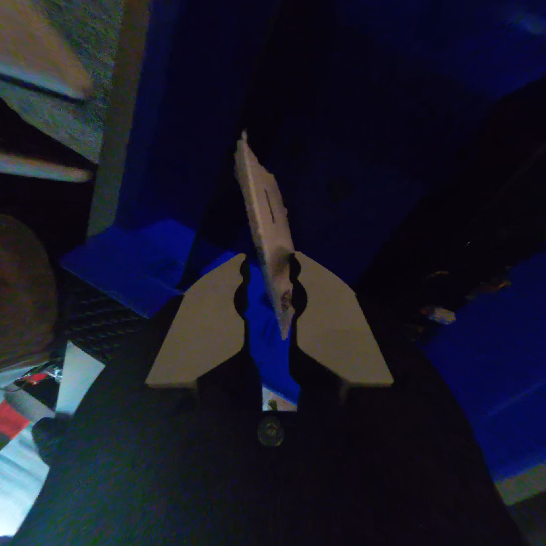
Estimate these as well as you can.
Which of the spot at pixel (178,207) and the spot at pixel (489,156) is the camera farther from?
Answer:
spot at pixel (178,207)
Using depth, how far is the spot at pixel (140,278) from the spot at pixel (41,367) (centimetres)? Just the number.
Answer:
46.4
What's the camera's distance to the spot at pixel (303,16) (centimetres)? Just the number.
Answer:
11.6
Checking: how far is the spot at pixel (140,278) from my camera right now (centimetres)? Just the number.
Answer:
15.1
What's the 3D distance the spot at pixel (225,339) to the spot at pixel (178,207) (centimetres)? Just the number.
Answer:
17.6
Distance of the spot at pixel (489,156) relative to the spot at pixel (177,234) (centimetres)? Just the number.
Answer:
21.1
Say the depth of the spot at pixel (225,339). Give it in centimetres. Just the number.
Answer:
7.4
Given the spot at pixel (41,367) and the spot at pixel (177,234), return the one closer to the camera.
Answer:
spot at pixel (177,234)
